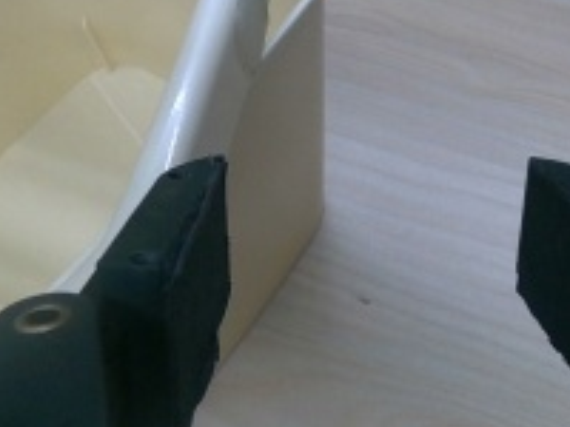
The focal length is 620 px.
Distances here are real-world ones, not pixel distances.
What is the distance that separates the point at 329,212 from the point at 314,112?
7.2cm

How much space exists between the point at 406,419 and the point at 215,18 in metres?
0.170

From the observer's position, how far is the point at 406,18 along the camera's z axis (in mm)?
306

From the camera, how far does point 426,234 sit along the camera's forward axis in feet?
0.852

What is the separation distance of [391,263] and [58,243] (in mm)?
142

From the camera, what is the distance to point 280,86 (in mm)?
176

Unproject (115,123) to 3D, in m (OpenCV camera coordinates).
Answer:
(-0.080, -0.043, 0.294)

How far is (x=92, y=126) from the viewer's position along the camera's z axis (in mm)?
295

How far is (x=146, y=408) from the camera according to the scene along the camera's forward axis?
7.6 cm

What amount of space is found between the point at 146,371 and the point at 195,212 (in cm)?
2.2

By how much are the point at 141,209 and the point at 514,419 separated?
19.2cm

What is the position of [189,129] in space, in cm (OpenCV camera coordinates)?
(-1.8, -1.6, 11.7)

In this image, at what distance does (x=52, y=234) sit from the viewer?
0.900 feet

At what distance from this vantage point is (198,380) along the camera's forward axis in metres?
0.083

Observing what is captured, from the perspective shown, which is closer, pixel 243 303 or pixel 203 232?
pixel 203 232

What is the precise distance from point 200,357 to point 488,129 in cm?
22.6

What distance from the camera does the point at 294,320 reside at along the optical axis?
9.91 inches

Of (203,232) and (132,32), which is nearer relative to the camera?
(203,232)

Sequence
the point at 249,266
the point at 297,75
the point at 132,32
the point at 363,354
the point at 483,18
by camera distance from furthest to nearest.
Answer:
the point at 483,18 > the point at 132,32 > the point at 363,354 > the point at 249,266 > the point at 297,75

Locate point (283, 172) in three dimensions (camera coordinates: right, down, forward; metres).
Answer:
(0.000, -0.014, 0.207)

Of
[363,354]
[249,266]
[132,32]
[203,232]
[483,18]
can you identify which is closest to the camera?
[203,232]

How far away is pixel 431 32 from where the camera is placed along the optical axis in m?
0.301
